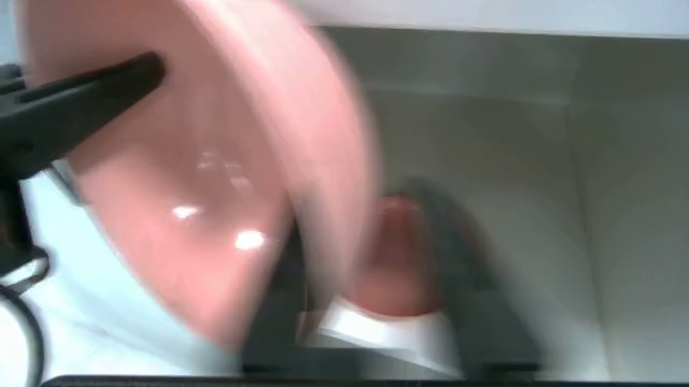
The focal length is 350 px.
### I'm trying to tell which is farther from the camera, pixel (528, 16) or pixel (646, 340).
pixel (646, 340)

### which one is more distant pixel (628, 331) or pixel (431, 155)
pixel (431, 155)

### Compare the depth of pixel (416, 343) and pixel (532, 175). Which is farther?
pixel (532, 175)

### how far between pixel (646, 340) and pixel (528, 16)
approximately 26.4 centimeters

